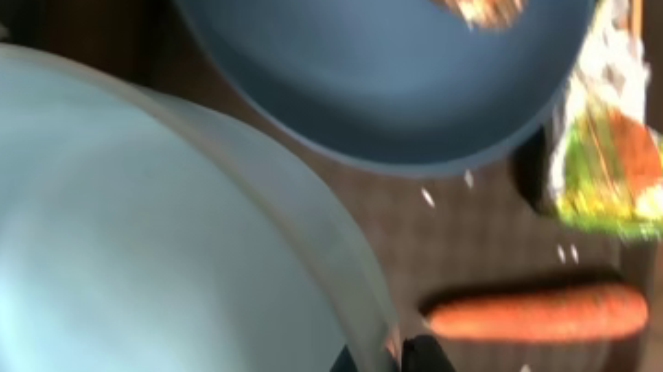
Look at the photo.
Q1. How wide is the orange carrot at (592, 312), so I know how far to open the claw? Reply in plain English.
A1. It measures about 0.9 inches.

Q2. depth from camera for the orange carrot at (592, 312)
Reply in plain English.
A2. Estimated at 12.3 inches.

